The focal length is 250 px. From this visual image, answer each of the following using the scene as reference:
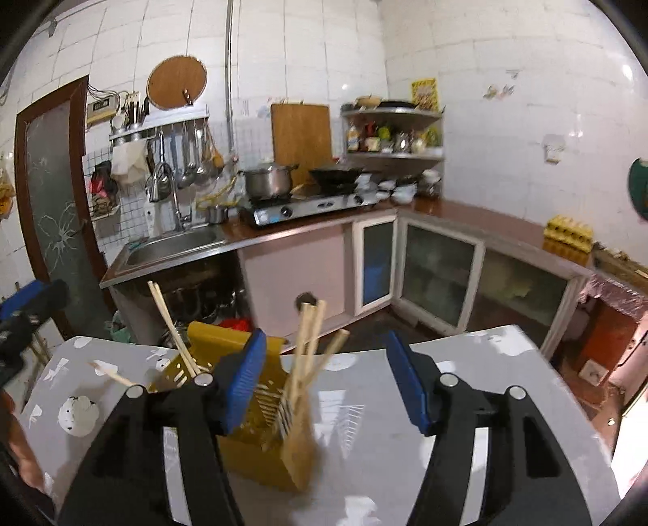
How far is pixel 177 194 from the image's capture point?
1.17 meters

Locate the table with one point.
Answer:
(540, 381)

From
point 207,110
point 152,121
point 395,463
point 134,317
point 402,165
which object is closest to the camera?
point 395,463

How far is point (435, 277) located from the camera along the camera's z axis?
4.339ft

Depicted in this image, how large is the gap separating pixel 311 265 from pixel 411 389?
3.882 feet

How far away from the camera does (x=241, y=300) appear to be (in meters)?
1.24

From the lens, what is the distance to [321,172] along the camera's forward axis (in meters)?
1.30

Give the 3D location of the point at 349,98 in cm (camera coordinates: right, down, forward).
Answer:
(18.5, -127.2, 158.0)

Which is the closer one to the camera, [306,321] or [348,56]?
[306,321]

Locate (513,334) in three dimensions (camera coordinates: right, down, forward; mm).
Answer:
(368, 135, 370)

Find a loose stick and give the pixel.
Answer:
(111,373)

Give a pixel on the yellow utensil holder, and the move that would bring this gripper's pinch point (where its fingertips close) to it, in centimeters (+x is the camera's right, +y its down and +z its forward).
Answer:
(259, 461), offset (-5.5, 12.4, 2.3)

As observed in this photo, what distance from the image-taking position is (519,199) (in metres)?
1.17

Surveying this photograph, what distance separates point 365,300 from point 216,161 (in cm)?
120.6

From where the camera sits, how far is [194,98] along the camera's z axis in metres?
1.05

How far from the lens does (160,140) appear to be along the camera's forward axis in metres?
1.00

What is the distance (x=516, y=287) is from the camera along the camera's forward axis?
2.959 ft

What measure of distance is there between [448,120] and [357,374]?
179.9cm

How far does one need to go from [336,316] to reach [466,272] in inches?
31.18

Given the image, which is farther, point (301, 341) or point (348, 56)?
point (348, 56)
